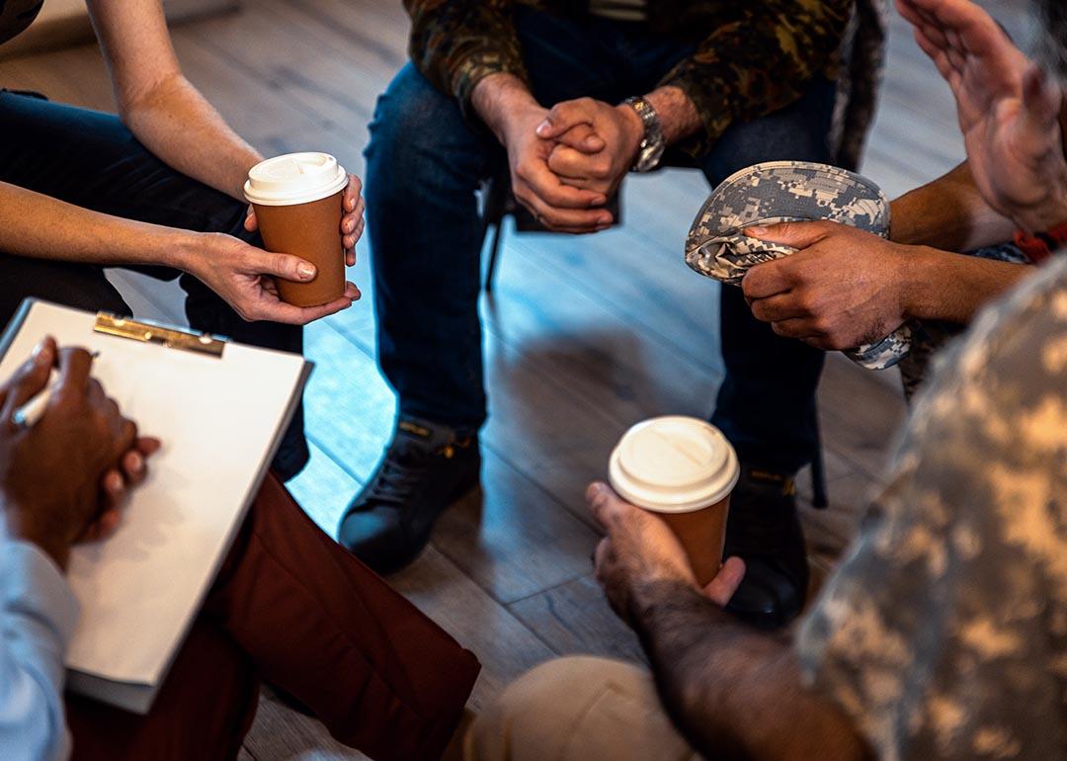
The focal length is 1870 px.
[request] Please give distance of the camouflage cap at [787, 204] from the gold metal clip on clipboard at [159, 334]. Reply in plain English.
[reply] Straight-line distance, the camouflage cap at [787, 204] to the gold metal clip on clipboard at [159, 334]: 2 feet.
[request] is the dark trousers at [452, 231] thinner than 0.83 feet across
[reply] No
[request] Depth to the dark trousers at [452, 231], please. Answer in a sentence.
[reply] The camera sees the dark trousers at [452, 231] at a depth of 7 feet.
